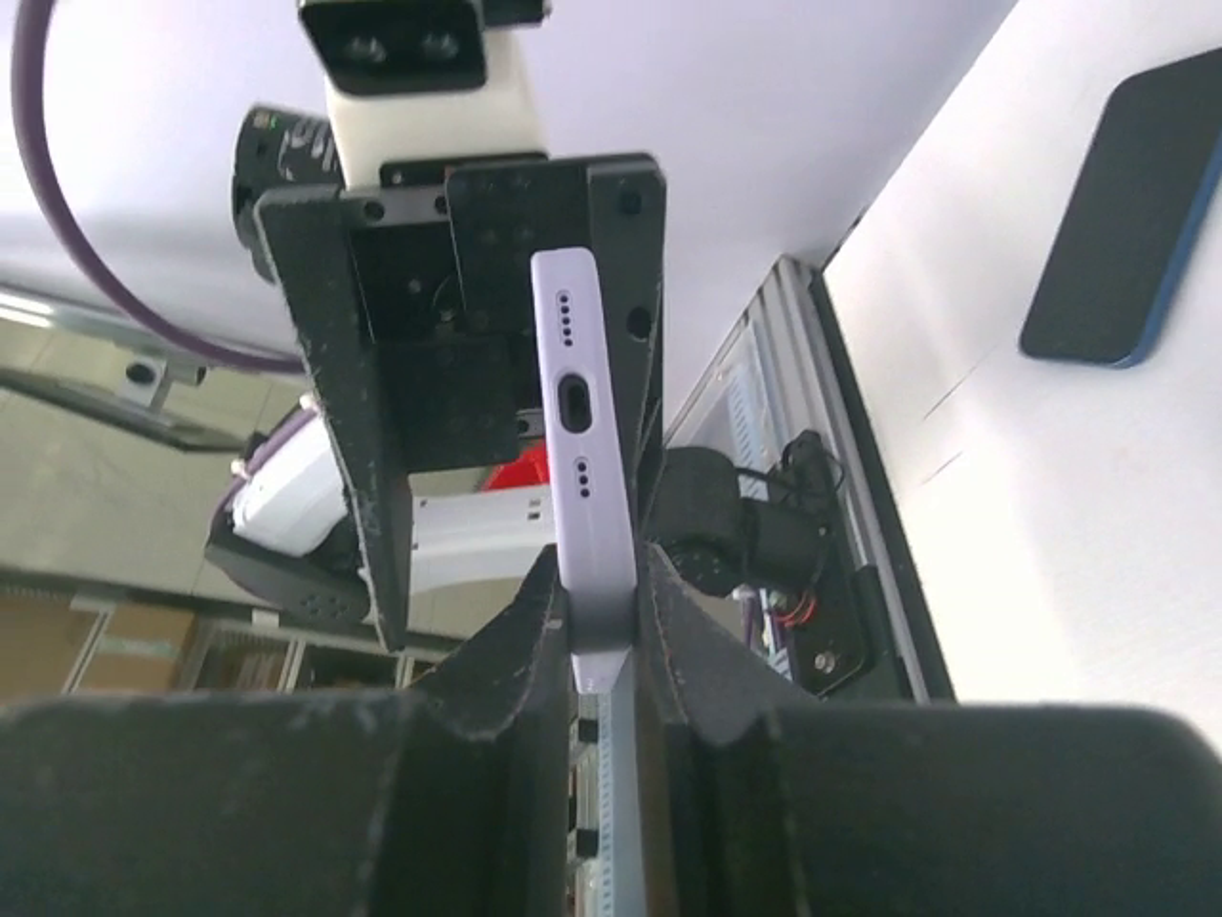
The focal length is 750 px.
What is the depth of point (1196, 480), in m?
0.30
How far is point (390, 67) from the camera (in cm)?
18.2
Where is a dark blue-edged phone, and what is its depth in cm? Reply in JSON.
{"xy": [1127, 213], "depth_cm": 35.1}
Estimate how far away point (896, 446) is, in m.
0.49
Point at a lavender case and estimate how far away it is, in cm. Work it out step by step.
Location: (587, 449)
Edges: (550, 473), (622, 465)
Size in the image = √((622 − 550)² + (473 − 465)²) = 72 px
True size ≈ 1.2 cm
Distance from the camera = focal length × true size ÷ size in the image = 750 × 1.2 ÷ 72 = 12.5 cm
